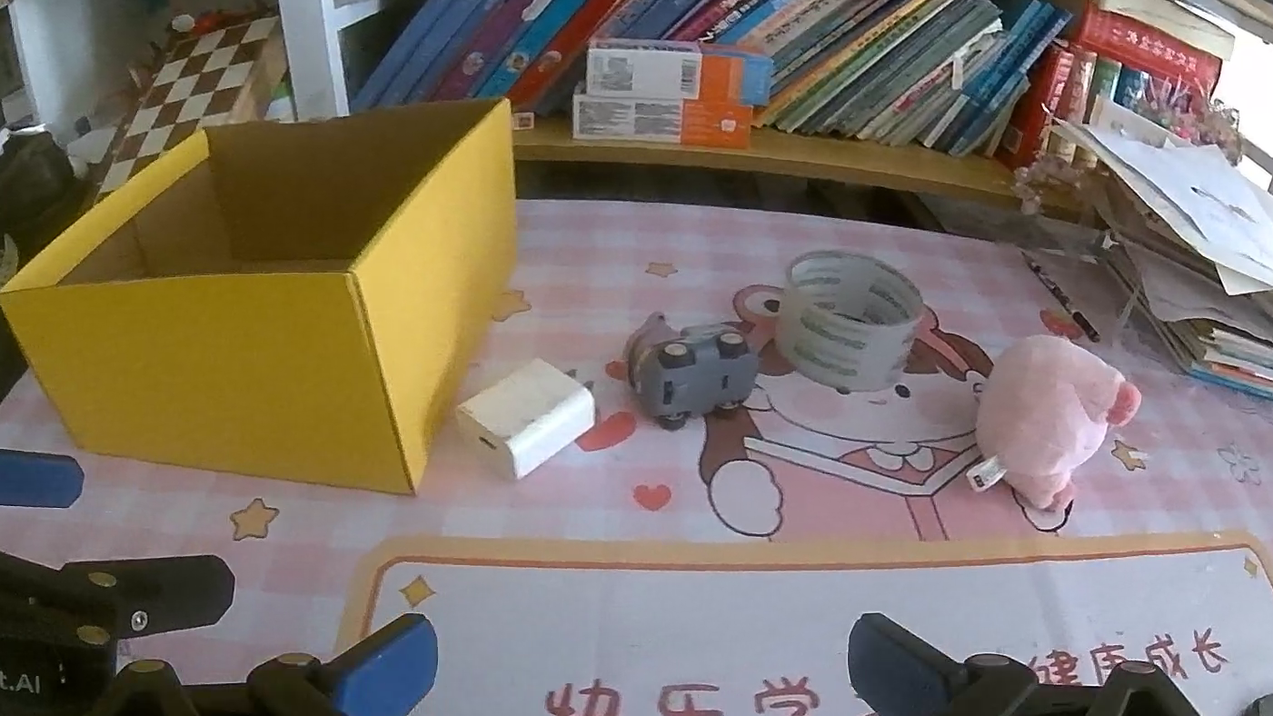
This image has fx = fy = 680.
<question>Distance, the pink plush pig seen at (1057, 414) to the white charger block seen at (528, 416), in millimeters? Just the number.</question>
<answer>246</answer>
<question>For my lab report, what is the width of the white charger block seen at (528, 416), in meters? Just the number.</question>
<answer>0.054</answer>
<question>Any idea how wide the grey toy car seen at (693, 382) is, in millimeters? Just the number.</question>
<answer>66</answer>
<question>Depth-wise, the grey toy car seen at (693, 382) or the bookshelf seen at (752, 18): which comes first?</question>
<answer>grey toy car</answer>
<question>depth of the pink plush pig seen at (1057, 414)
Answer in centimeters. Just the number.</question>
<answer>27.2</answer>
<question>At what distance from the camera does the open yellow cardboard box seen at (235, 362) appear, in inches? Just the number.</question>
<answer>9.7</answer>
